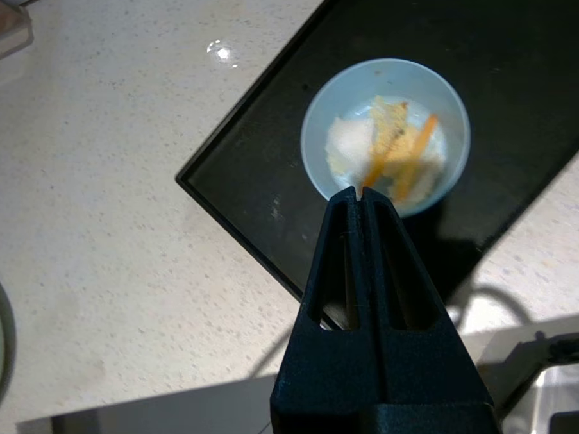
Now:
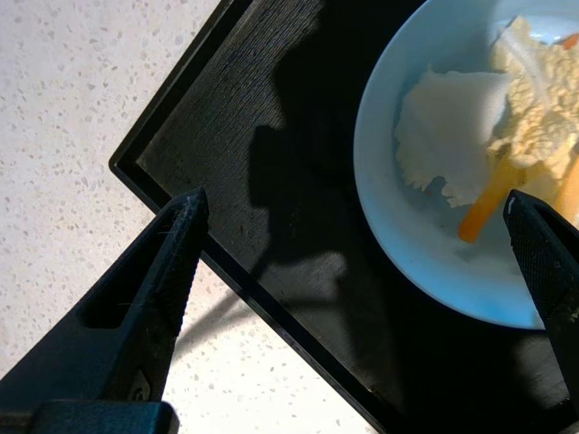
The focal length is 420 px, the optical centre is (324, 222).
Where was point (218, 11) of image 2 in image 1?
[240, 102]
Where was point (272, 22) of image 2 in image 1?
[267, 108]
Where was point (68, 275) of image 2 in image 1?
[131, 260]
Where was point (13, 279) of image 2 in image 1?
[93, 267]
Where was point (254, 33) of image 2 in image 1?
[257, 113]
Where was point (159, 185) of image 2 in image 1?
[199, 193]
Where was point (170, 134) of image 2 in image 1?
[209, 165]
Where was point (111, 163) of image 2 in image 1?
[176, 178]
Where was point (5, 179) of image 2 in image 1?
[103, 201]
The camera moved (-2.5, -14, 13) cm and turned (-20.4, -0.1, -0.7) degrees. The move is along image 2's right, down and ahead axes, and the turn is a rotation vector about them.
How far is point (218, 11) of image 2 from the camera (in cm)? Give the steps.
Match in image 1: (240, 102)
Lens distortion: small
With the camera's turn undone = (240, 102) rotated by (20.4, 0.1, 0.7) degrees = (227, -88)
Parallax in y = -88 − 11 = -99 px
Pixels from centre = -88 − 222 = -310 px
Depth = (focal length × move down − pixels from centre × move ahead) / parallax = (420 × (-14) − (-310) × 13) / (-99) = (-5880 − (-4030)) / (-99) = -1850 / (-99) = 18.7 cm
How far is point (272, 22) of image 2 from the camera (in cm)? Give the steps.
Match in image 1: (267, 108)
Lens distortion: small
With the camera's turn undone = (267, 108) rotated by (20.4, 0.1, 0.7) degrees = (260, -79)
Parallax in y = -79 − 22 = -101 px
Pixels from centre = -79 − 222 = -301 px
Depth = (focal length × move down − pixels from centre × move ahead) / parallax = (420 × (-14) − (-301) × 13) / (-101) = (-5880 − (-3913)) / (-101) = -1967 / (-101) = 19.5 cm
